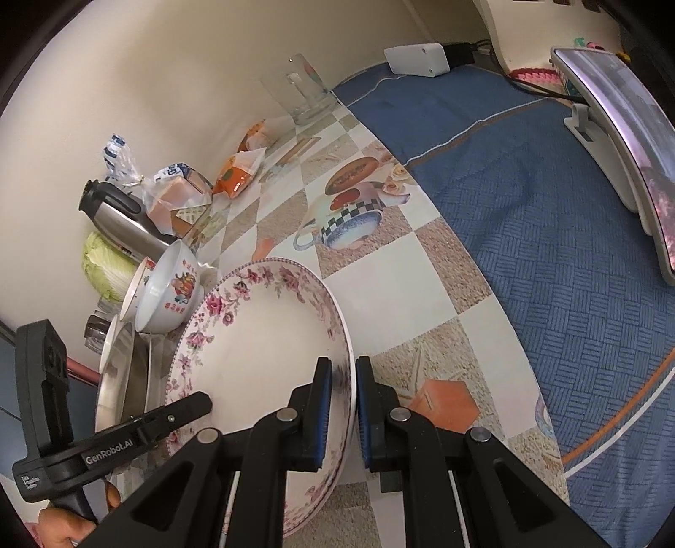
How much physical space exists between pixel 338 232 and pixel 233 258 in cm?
13.9

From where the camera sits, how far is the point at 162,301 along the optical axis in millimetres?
201

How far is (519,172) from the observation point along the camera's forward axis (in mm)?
122

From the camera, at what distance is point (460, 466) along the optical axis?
6.1cm

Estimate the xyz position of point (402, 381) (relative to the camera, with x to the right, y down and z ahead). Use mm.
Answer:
(28, 39, 114)

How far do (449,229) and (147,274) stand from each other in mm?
383

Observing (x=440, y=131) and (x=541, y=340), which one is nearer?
(x=541, y=340)

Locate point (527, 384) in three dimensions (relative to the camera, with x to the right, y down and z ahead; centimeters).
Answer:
(7.6, 3.6, 8.2)

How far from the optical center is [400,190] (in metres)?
0.17

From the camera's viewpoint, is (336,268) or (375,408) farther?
(336,268)

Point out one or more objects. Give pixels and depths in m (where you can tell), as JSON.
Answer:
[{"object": "cabbage", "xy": [105, 265]}, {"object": "steel flask", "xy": [122, 223]}, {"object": "stand", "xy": [609, 159]}, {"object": "blue cloth", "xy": [527, 202], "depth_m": 0.112}, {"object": "glass", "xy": [303, 92]}]

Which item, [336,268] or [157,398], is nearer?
[336,268]

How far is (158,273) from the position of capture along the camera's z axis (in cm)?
27.5

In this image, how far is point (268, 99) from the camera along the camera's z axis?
1.309ft

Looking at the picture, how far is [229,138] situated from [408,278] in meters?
0.54

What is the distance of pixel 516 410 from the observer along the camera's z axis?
81 mm

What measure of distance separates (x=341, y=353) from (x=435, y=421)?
58 millimetres

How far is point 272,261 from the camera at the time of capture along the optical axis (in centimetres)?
16.8
